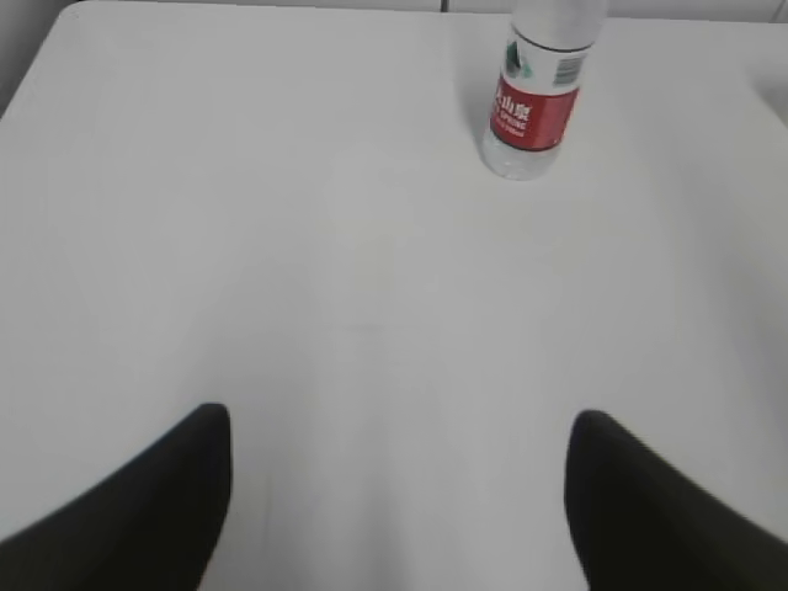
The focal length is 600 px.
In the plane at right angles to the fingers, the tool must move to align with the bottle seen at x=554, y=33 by 102 mm right and 77 mm up.
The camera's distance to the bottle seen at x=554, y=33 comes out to 404 mm.
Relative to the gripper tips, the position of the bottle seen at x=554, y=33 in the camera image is higher.
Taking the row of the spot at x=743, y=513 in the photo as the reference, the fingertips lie above it.
